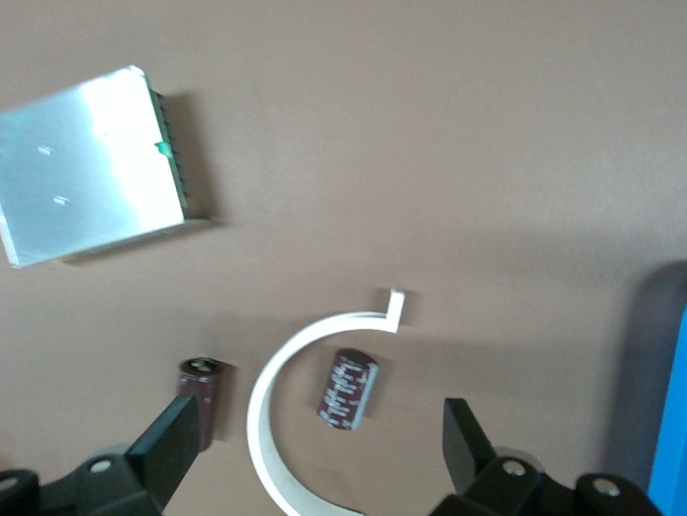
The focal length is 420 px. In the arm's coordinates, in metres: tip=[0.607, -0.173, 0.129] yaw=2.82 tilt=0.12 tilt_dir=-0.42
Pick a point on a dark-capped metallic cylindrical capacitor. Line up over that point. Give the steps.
Dark-capped metallic cylindrical capacitor: at (354, 368)
Going straight down, the gripper lands at: (355, 336)
Error right in the picture: about 0.002 m
Error up in the picture: about -0.013 m
Picture right, in the arm's axes = (cos(yaw), sin(yaw)) = (cos(2.82), sin(2.82)) = (-0.949, 0.316)
Picture up, in the arm's axes = (-sin(yaw), cos(yaw)) = (-0.316, -0.949)
Move = error right * picture right + error up * picture up = 0.002 * (-0.949, 0.316) + (-0.013) * (-0.316, -0.949) = (0.002, 0.013) m
Target = tip + move = (0.607, -0.173) + (0.002, 0.013) = (0.609, -0.160) m
Length of the move = sqrt(0.002^2 + 0.013^2) = 0.013 m
Lined up to begin with (within 0.02 m)? 0.013 < 0.02, so yes
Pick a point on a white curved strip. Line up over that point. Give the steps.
White curved strip: at (287, 491)
Going straight down, the gripper lands at: (355, 336)
Error right in the picture: about -0.049 m
Error up in the picture: about -0.109 m
Picture right, in the arm's axes = (cos(yaw), sin(yaw)) = (cos(2.82), sin(2.82)) = (-0.949, 0.316)
Picture up, in the arm's axes = (-sin(yaw), cos(yaw)) = (-0.316, -0.949)
Move = error right * picture right + error up * picture up = -0.049 * (-0.949, 0.316) + (-0.109) * (-0.316, -0.949) = (0.081, 0.088) m
Target = tip + move = (0.607, -0.173) + (0.081, 0.088) = (0.688, -0.085) m
Length of the move = sqrt(0.081^2 + 0.088^2) = 0.120 m
Lined up to begin with (within 0.02 m)? 0.120 >= 0.02, so no
